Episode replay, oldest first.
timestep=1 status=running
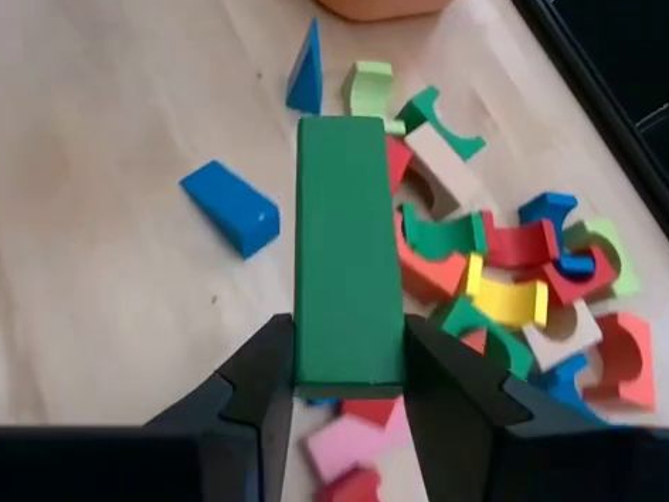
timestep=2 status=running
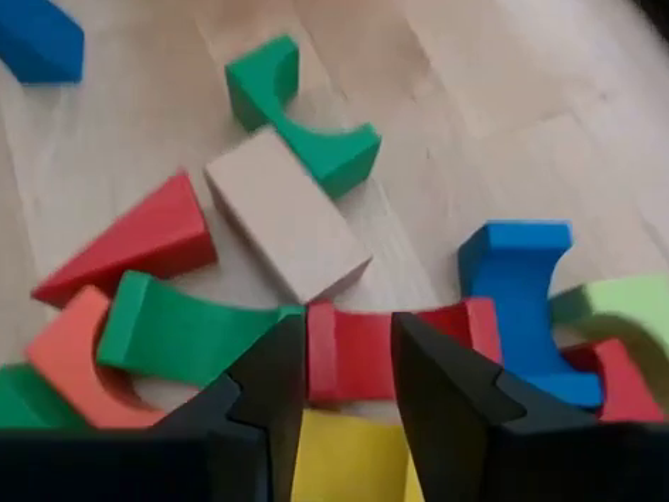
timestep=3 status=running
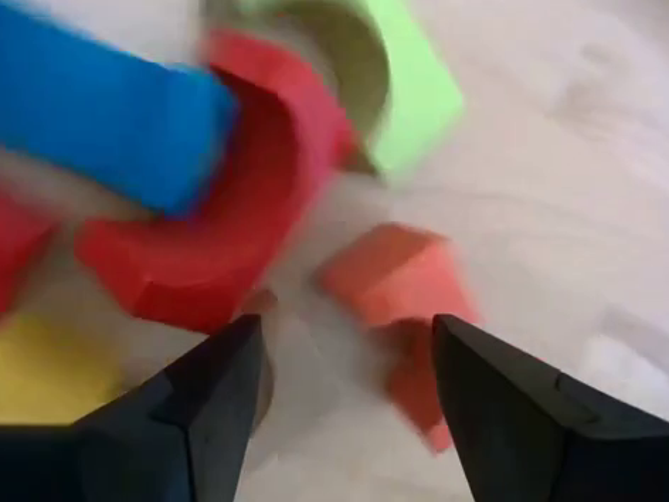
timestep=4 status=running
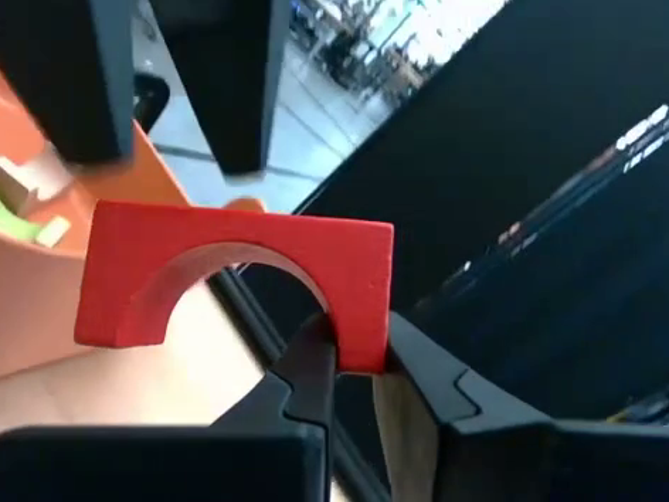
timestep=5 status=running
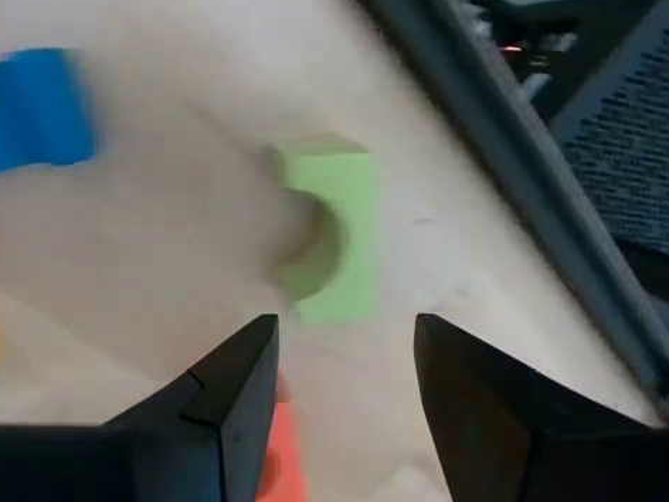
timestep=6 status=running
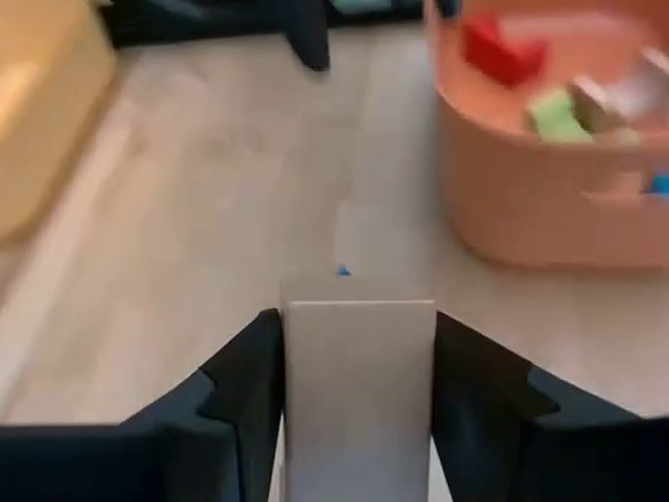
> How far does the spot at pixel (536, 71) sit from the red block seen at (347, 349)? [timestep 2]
around 160 mm
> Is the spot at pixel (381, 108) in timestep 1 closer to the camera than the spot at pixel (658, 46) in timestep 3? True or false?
false
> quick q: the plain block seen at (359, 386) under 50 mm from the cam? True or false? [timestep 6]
false
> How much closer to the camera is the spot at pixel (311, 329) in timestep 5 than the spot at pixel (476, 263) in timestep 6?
86 mm
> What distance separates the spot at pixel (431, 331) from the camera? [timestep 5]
around 95 mm
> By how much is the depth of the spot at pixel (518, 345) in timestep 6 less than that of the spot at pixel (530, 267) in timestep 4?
962 mm
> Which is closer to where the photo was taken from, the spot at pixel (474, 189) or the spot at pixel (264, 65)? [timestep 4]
the spot at pixel (264, 65)
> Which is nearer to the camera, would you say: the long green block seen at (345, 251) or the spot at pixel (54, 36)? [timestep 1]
the long green block seen at (345, 251)
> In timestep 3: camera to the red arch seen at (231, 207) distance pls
around 100 mm
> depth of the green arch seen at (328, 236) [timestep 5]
around 174 mm
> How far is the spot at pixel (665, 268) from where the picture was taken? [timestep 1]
around 406 mm
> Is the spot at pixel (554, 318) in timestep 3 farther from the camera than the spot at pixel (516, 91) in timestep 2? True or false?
false
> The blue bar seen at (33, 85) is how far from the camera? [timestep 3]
around 80 mm
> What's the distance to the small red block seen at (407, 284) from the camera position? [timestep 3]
around 118 mm
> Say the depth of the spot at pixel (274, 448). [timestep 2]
around 66 mm
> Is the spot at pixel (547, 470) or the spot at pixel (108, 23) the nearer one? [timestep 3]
the spot at pixel (547, 470)
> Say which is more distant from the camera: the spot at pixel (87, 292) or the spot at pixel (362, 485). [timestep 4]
the spot at pixel (362, 485)
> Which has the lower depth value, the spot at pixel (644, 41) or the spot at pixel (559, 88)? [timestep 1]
the spot at pixel (559, 88)
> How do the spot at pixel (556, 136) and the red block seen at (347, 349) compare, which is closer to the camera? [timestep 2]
the red block seen at (347, 349)
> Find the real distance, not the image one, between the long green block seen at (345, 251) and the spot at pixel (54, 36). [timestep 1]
around 295 mm
